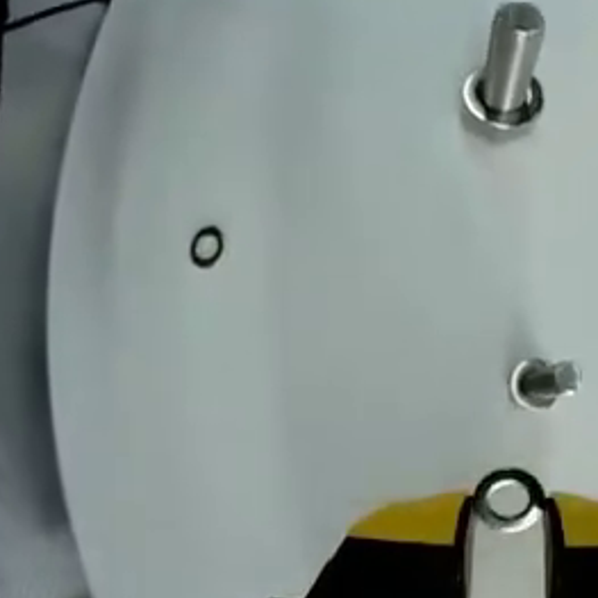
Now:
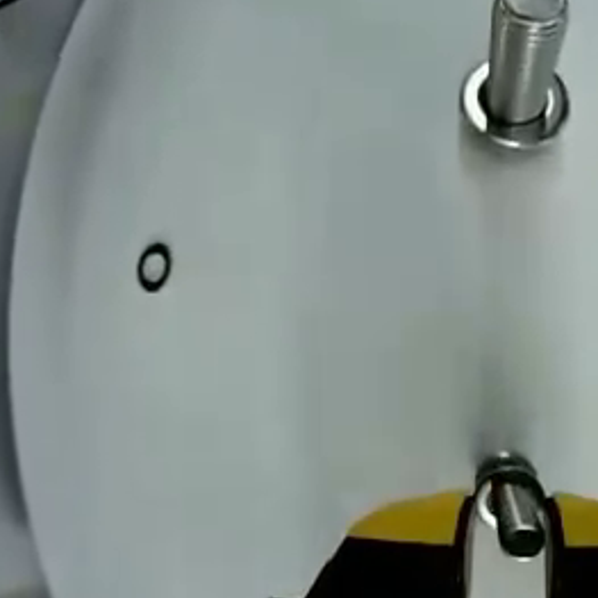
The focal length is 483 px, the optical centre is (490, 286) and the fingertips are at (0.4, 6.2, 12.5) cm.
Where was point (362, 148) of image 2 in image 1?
[381, 141]
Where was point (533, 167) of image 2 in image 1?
[518, 148]
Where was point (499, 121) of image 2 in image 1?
[492, 110]
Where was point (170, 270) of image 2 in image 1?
[222, 249]
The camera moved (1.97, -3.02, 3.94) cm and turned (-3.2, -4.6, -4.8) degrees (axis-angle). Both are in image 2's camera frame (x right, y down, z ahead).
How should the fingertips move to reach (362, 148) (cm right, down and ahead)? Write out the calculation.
Match in image 1: (381, 141)
Lens distortion: small
Corrected for the turn = (381, 141) rotated by (3.2, 4.6, 4.8) degrees = (433, 106)
Disparity in x = 433 − 362 = 71 px
Pixels from centre = 433 − 490 = -57 px
Depth = (focal length × move right − pixels from centre × move ahead) / disparity = (483 × 1.97 − (-57) × 3.94) / 71 = (951.51 − (-224.58)) / 71 = 1176.09 / 71 = 16.6 cm
Right of the camera ≈ -4.6 cm
Down from the camera ≈ -5.0 cm
From the fingertips = (right, down, depth) − fingertips = (-4.6, -5.0, 16.6) − (0.4, 6.2, 12.5) = (-5.0, -11.2, 4.1) cm
Would the fingertips close on that exact spot? no
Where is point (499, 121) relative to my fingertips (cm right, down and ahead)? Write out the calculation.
Match in image 1: (492, 110)
Lens distortion: small
Corrected for the turn = (492, 110) rotated by (3.2, 4.6, 4.8) degrees = (548, 80)
Disparity in x = 548 − 499 = 49 px
Pixels from centre = 548 − 490 = 58 px
Depth = (focal length × move right − pixels from centre × move ahead) / disparity = (483 × 1.97 − 58 × 3.94) / 49 = (951.51 − 228.52) / 49 = 722.99 / 49 = 14.8 cm
Right of the camera ≈ 0.3 cm
Down from the camera ≈ -5.3 cm
From the fingertips = (right, down, depth) − fingertips = (0.3, -5.3, 14.8) − (0.4, 6.2, 12.5) = (-0.1, -11.5, 2.3) cm
Would the fingertips close on that exact spot? no
